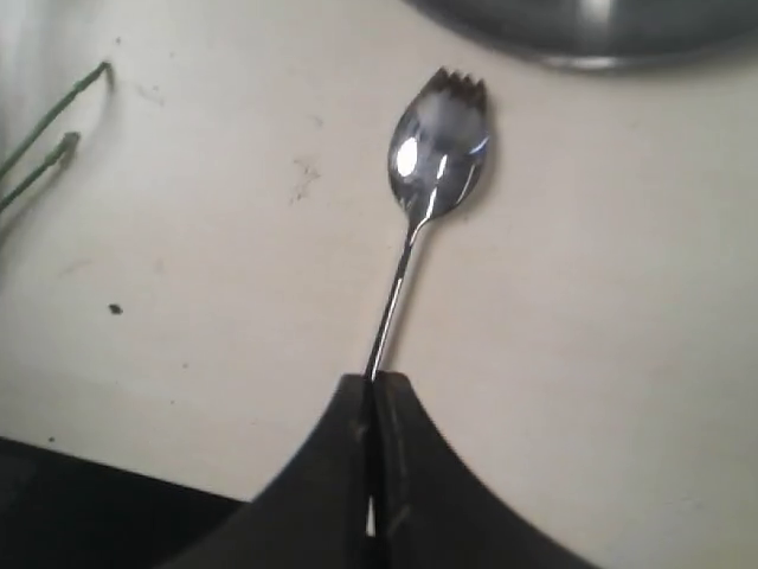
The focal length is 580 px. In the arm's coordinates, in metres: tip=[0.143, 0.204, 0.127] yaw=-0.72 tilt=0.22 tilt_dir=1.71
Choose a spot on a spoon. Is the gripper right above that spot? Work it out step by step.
Spoon: at (438, 142)
Going straight down, the gripper lands at: (425, 267)
Error right in the image ≈ 0.004 m
Error up in the image ≈ 0.055 m
Image right, in the arm's axes = (cos(yaw), sin(yaw)) = (cos(-0.72), sin(-0.72)) = (0.752, -0.659)
Image up, in the arm's axes = (-sin(yaw), cos(yaw)) = (0.659, 0.752)
Move = error right × image right + error up × image up = 0.004 × (0.752, -0.659) + 0.055 × (0.659, 0.752) = (0.039, 0.039) m
Target = tip + move = (0.143, 0.204) + (0.039, 0.039) = (0.182, 0.243) m
Length of the move = √(0.039² + 0.039²) = 0.055 m
Lined up (within 0.02 m)? 0.055 ≥ 0.02, so no
